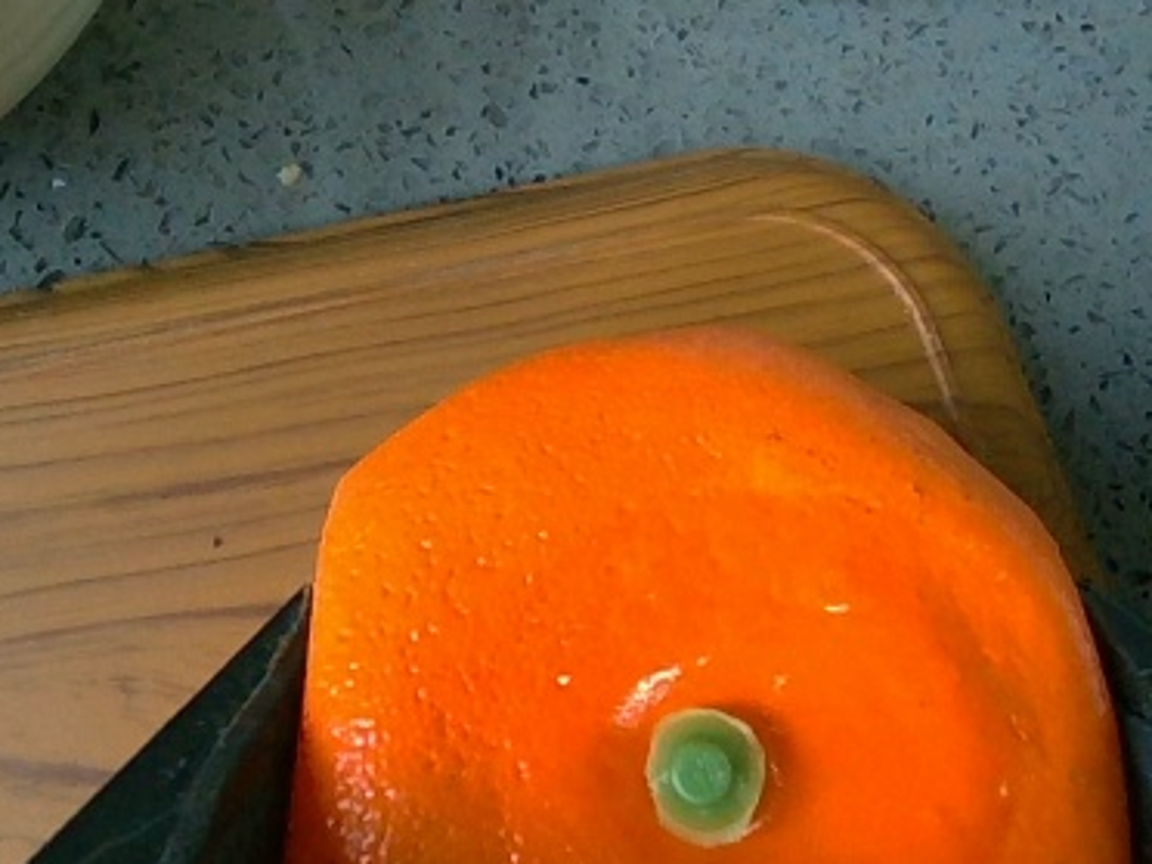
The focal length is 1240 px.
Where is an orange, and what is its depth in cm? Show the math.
Pixel: (658, 577)
Edge pixels: (305, 709), (1110, 709)
Apparent size = 1110 - 305 = 805 px
Physical size ≈ 5.2 cm
Depth = focal length · physical size / apparent size = 1240 · 5.2 / 805 = 8.0 cm
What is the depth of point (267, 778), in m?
0.076
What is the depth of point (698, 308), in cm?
14.8
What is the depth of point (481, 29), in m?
0.173
